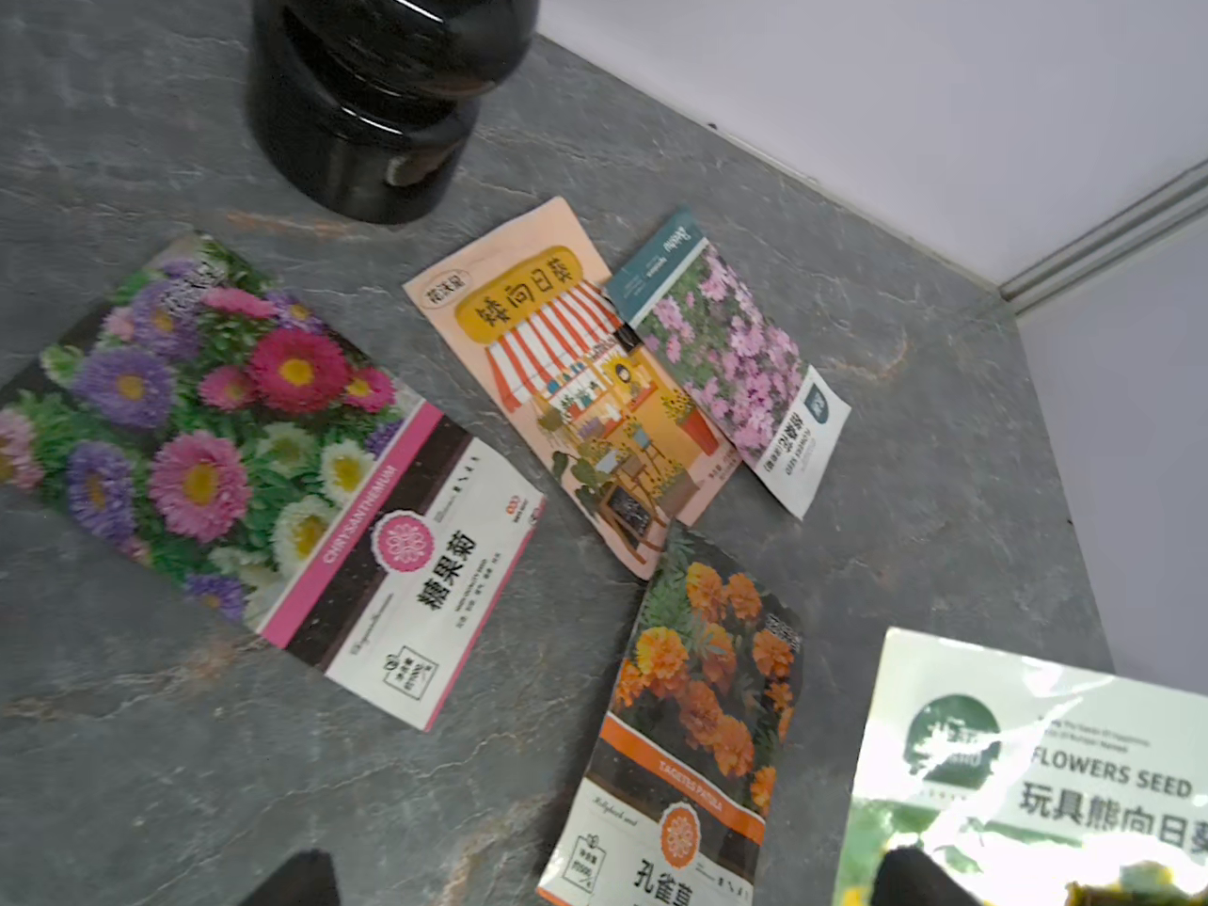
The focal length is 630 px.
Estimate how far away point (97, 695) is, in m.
0.195
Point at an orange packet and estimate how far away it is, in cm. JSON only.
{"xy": [700, 737], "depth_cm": 29.8}
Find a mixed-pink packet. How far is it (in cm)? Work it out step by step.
Pixel: (231, 443)
Edges: (185, 593), (345, 337)
Span in pixels = √((345 − 185)² + (593 − 337)²) = 302 px
True span ≈ 11.4 cm
Depth = focal length × true span / span in pixels = 630 × 11.4 / 302 = 23.8 cm
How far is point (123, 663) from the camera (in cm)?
20.0
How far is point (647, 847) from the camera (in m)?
0.267
